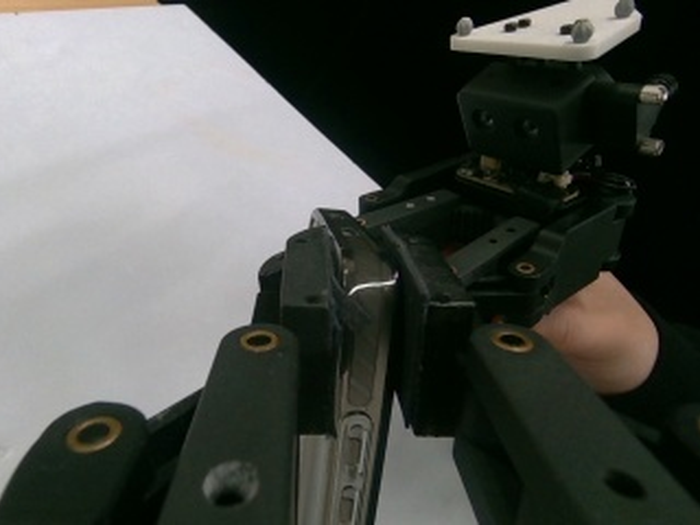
please estimate depth for pixel [57, 215]
[cm] Format: JSON

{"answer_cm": 25.9}

does pixel [510, 84] sit further than 30cm away from the lens
Format: JSON

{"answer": false}

Camera-to-pixel [569, 226] range, in cm? Format: JSON

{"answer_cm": 17.2}

